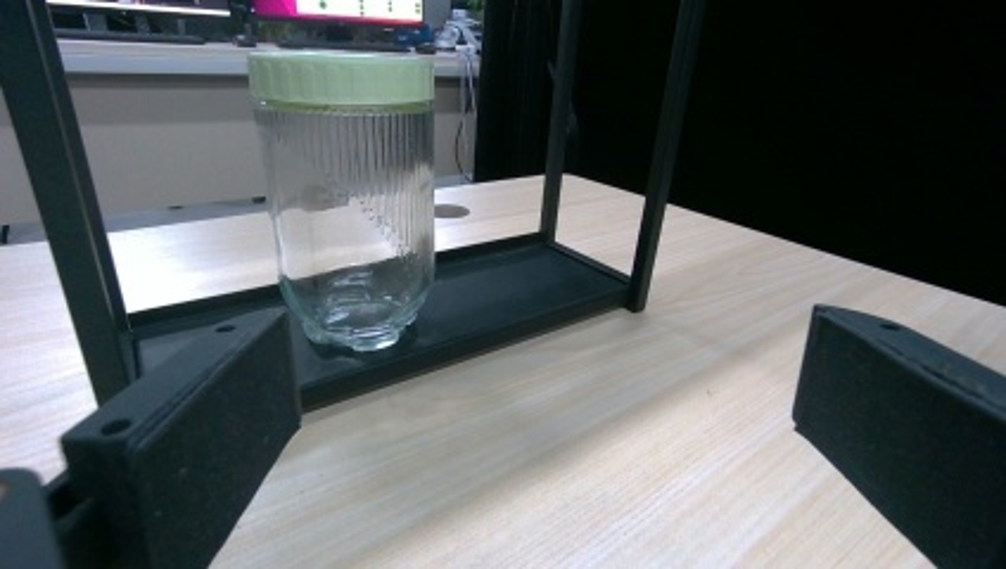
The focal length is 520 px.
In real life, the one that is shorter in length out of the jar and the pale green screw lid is the pale green screw lid.
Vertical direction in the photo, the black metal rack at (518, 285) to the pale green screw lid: up.
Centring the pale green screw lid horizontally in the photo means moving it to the right.
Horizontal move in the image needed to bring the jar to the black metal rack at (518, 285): right.
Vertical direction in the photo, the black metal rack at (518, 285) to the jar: up.
